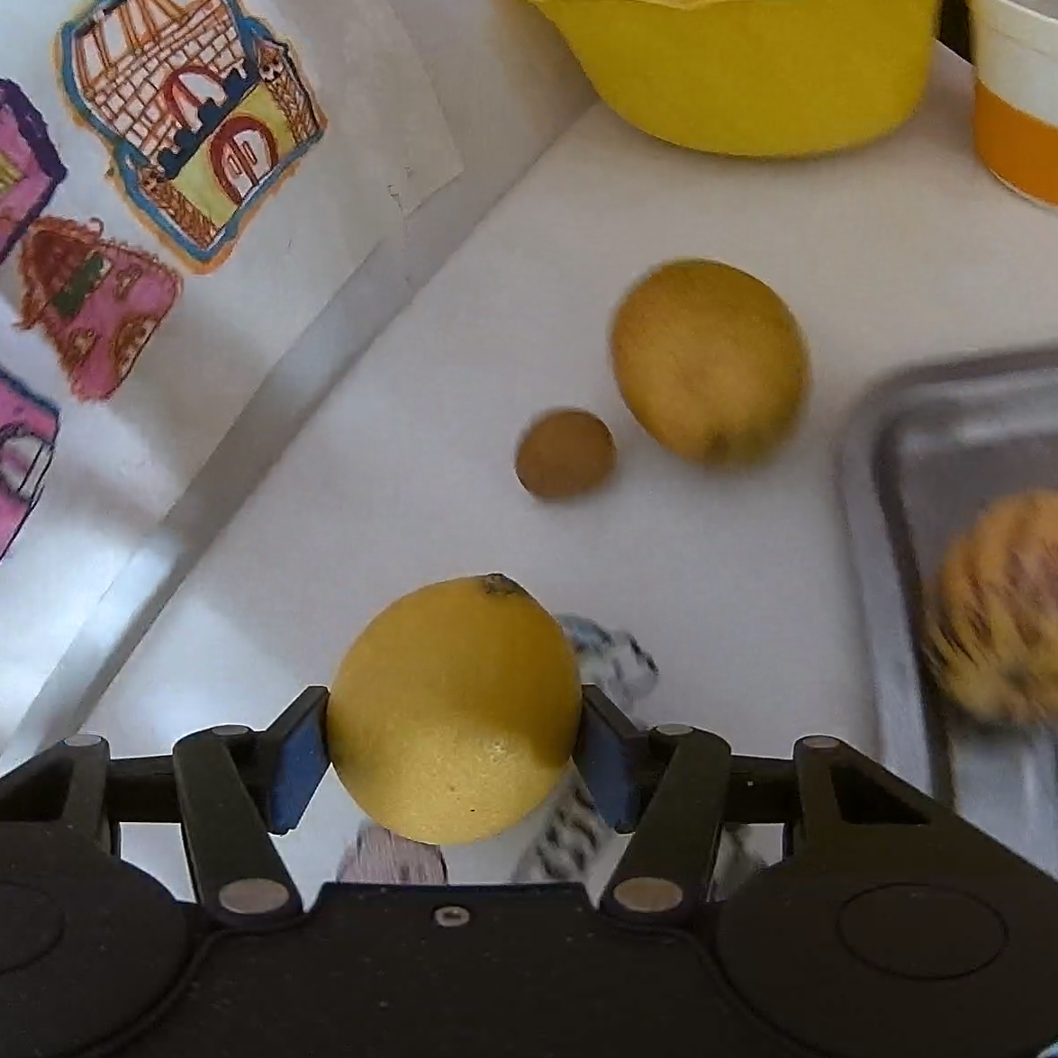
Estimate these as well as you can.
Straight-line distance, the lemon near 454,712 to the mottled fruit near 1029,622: 111 millimetres.
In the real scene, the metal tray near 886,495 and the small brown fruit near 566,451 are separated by 89 millimetres, point to point.
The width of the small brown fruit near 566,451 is 29 millimetres.
